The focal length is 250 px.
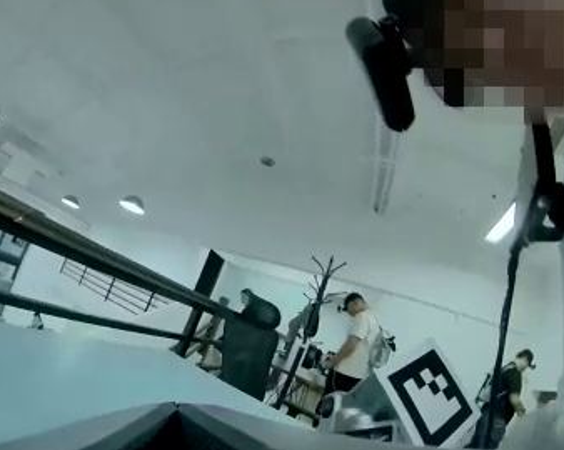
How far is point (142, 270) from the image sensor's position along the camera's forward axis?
78.6 cm

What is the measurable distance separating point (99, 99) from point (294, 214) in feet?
12.559

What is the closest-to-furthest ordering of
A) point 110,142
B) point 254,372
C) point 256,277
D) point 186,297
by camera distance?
point 186,297 → point 254,372 → point 110,142 → point 256,277

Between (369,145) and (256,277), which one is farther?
(256,277)

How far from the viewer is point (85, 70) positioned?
266.4 cm

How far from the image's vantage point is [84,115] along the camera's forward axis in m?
3.394

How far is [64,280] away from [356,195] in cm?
727.9

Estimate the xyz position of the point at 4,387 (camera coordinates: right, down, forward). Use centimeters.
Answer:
(-33.7, 20.3, 14.4)

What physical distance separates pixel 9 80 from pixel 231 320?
504.3 centimetres

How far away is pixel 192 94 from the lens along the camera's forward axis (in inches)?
127.01

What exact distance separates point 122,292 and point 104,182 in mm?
2769

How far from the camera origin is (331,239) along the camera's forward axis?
4475 mm

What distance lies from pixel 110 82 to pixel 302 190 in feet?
11.765

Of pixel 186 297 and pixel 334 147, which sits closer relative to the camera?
pixel 186 297

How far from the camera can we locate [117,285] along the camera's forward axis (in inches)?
189.40

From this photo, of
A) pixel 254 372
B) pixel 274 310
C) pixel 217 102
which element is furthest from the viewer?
pixel 217 102

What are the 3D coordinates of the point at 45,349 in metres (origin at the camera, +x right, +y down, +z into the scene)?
(-0.454, 0.242, 0.310)

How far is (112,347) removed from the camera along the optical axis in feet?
1.784

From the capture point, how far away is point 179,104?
3.382 metres

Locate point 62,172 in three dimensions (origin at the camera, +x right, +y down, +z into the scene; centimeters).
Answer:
(-529.6, -164.1, 481.1)

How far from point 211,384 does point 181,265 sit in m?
4.643

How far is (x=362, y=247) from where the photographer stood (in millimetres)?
4358

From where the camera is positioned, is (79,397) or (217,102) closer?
(79,397)
